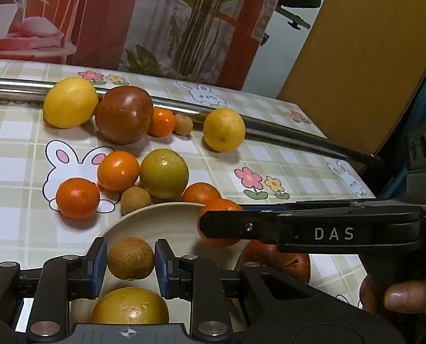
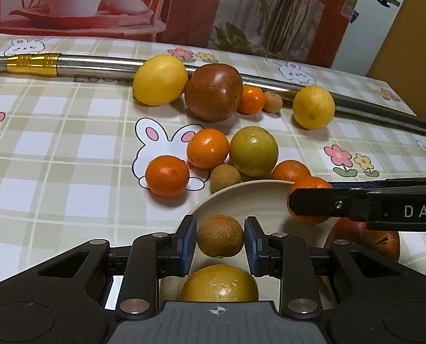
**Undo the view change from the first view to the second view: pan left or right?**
right

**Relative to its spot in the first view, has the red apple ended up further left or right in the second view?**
right

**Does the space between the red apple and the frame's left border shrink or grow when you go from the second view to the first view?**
shrink

